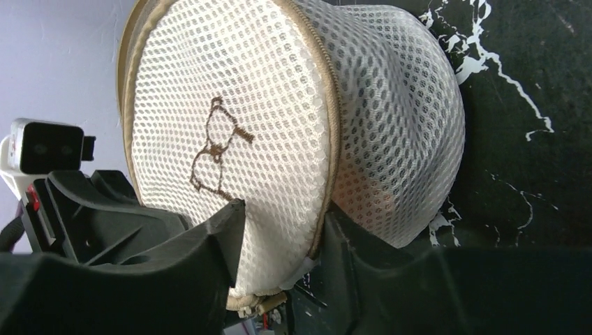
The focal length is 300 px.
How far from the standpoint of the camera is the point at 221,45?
5.19 inches

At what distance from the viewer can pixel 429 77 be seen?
14.0cm

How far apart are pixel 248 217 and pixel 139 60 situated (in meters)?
0.11

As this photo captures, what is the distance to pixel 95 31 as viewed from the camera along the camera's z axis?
0.58m

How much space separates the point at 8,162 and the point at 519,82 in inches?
13.34

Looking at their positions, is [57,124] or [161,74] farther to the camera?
[57,124]

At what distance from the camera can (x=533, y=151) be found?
0.429 ft

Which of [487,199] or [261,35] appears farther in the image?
[487,199]

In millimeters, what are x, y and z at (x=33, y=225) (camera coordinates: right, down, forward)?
(-183, 38, 209)

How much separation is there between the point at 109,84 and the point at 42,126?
425 mm

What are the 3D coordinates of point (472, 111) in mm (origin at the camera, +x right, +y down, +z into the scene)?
(88, -30, 151)

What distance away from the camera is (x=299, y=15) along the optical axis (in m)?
0.11

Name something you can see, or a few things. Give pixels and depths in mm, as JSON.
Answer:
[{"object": "brown stitched motif", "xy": [216, 150], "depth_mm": 149}]

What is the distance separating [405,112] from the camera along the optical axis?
0.13 metres

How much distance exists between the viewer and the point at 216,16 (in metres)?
0.13

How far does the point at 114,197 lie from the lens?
0.22 m

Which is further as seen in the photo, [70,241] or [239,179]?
[70,241]

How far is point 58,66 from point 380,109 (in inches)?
26.29
